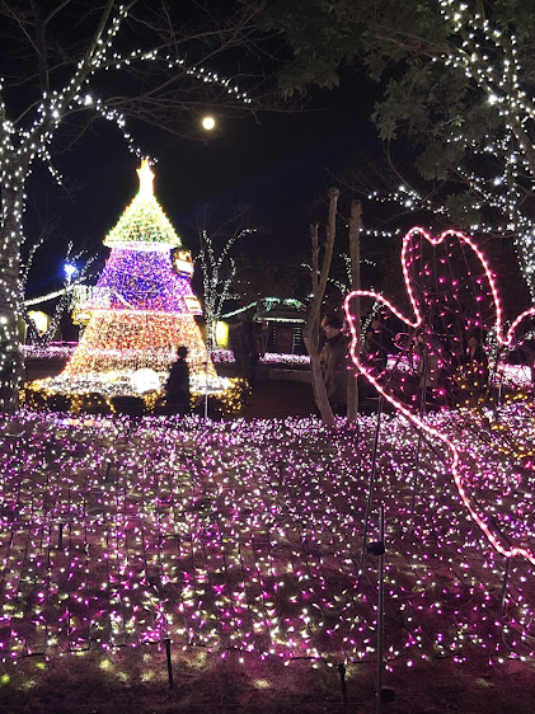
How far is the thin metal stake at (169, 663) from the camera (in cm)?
328.5
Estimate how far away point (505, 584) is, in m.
3.895
